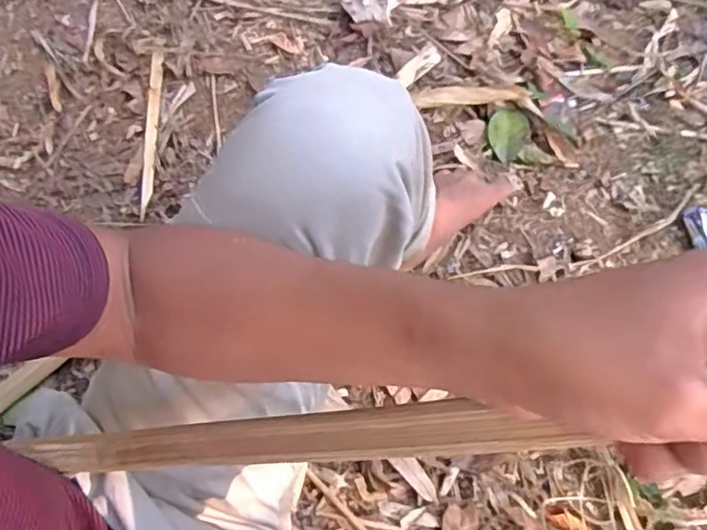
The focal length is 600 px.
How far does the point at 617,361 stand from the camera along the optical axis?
19.3cm

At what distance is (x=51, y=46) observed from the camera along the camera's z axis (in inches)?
36.01

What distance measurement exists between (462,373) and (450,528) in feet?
1.562

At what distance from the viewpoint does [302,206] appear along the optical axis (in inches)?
13.37

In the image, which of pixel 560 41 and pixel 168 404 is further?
pixel 560 41

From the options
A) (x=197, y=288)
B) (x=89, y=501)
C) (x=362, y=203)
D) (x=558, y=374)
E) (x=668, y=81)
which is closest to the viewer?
(x=558, y=374)

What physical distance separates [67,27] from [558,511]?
3.180 ft

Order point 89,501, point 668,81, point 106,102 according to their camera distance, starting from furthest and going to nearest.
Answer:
point 668,81, point 106,102, point 89,501

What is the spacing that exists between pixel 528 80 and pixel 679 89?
9.10 inches

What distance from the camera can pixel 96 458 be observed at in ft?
1.305

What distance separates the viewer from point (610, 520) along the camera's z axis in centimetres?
66.3

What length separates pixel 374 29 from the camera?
949 millimetres

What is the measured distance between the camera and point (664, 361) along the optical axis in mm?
192

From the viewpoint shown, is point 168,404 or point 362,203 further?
point 168,404

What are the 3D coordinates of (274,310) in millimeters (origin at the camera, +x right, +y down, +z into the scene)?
(-37, 21, 279)

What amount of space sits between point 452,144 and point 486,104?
0.087 meters

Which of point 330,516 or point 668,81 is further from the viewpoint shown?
point 668,81

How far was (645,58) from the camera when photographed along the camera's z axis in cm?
97.7

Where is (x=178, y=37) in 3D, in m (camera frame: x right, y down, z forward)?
(-0.272, -0.353, 0.922)

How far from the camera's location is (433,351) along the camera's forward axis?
0.241 m

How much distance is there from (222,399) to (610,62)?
2.803 feet

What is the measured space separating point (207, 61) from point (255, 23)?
0.351 feet

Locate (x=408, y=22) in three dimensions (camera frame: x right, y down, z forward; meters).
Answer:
(0.087, -0.391, 0.981)
